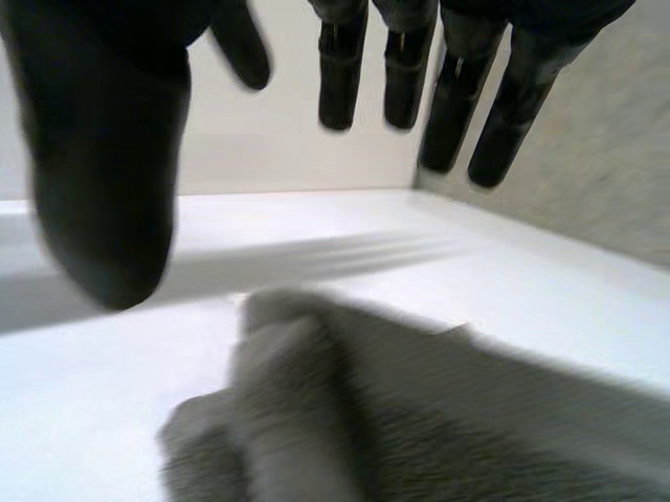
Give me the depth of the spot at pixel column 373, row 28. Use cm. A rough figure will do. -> It's roughly 70 centimetres from the lens.
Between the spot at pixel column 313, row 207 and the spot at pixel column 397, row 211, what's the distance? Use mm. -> I get 140 millimetres.
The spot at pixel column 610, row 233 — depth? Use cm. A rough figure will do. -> Looks like 60 centimetres.
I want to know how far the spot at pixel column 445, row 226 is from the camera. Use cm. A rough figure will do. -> Its depth is about 62 centimetres.
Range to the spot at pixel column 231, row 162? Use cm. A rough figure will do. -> That's 64 centimetres.
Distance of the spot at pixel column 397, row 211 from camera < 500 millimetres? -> no
